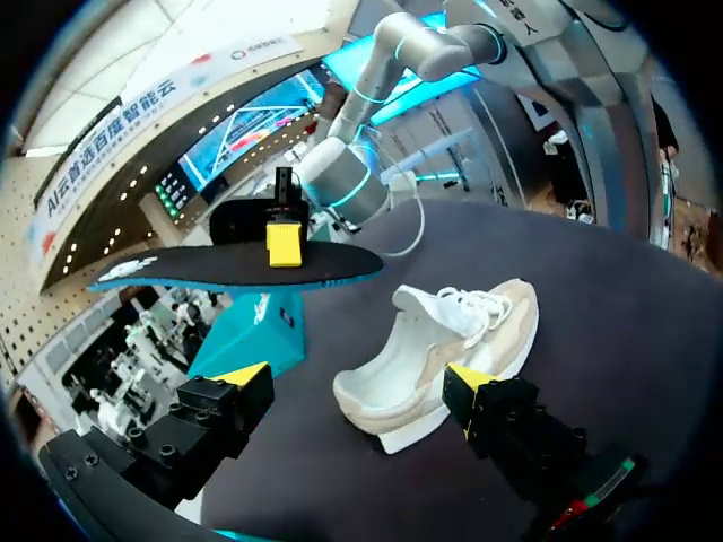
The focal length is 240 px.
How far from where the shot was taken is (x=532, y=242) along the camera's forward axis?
383mm

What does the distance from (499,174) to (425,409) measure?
2.138 meters

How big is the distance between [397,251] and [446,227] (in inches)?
6.52

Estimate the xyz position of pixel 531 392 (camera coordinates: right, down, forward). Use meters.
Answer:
(0.061, 0.041, 0.061)

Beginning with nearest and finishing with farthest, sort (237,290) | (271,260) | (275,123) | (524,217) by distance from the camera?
1. (237,290)
2. (271,260)
3. (524,217)
4. (275,123)

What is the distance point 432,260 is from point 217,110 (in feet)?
22.565

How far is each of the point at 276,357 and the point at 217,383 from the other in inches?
18.56

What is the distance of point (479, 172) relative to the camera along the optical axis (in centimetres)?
252.8

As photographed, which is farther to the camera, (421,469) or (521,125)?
(521,125)

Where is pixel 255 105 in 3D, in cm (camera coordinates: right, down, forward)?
(-271.4, -450.6, 467.0)

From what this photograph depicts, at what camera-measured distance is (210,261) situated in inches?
5.59

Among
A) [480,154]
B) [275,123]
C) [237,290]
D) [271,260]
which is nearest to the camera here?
[237,290]

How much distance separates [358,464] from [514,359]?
0.236m

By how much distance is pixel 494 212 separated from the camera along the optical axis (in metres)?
0.549

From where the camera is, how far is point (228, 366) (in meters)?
0.472

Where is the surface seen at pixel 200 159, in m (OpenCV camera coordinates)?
(-4.333, -3.199, 4.906)

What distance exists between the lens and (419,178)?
14.129 ft

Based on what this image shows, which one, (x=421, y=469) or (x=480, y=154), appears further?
(x=480, y=154)

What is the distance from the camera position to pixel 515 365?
0.732 feet

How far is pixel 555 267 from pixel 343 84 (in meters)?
1.561

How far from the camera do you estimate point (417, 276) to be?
0.539 meters

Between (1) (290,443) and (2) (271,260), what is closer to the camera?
(2) (271,260)

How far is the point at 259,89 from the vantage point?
14.656 feet
